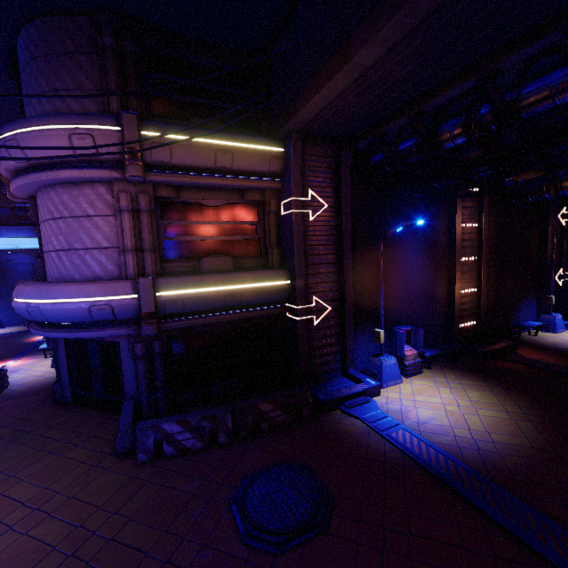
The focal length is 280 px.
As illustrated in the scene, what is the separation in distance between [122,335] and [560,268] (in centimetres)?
2518

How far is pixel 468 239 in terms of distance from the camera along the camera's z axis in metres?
14.4

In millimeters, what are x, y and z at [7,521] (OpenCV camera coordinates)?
(-5730, 4921, 5887)

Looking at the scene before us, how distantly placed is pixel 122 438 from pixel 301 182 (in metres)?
9.49

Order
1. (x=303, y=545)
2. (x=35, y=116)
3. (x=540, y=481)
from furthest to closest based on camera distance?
(x=35, y=116), (x=540, y=481), (x=303, y=545)

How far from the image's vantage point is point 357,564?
188 inches

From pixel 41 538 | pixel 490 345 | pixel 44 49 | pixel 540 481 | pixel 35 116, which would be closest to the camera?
pixel 41 538

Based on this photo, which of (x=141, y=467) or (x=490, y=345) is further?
(x=490, y=345)

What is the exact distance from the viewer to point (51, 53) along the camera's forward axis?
27.4ft

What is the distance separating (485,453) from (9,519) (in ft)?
35.8

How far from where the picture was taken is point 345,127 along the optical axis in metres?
9.38

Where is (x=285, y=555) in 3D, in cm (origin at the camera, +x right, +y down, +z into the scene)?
(2, 474, 496)

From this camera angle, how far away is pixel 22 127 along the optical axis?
303 inches

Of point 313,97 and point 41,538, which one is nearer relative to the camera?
point 41,538

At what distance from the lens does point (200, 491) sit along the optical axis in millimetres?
6418

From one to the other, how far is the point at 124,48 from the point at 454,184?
11.4 metres

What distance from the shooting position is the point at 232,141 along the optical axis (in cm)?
925

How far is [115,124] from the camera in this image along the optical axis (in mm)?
7859

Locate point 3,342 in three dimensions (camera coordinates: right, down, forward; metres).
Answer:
(-20.04, 4.16, 20.33)

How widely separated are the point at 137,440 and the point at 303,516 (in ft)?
15.4

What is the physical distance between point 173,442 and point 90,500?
1.97 m

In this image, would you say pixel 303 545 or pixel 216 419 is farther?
pixel 216 419

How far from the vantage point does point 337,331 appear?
446 inches
